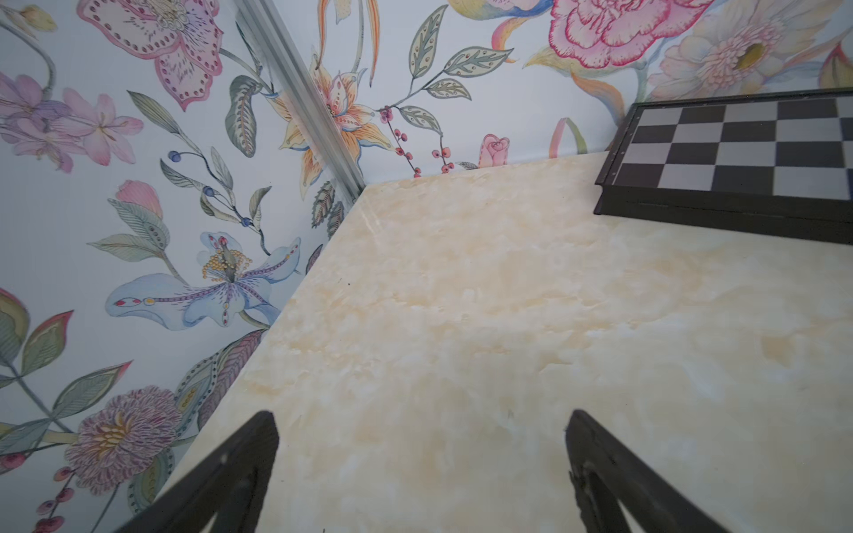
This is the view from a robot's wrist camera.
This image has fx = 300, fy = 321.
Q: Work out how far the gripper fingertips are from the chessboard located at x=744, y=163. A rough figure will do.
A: 34 centimetres
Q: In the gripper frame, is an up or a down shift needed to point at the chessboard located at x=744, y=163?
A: up
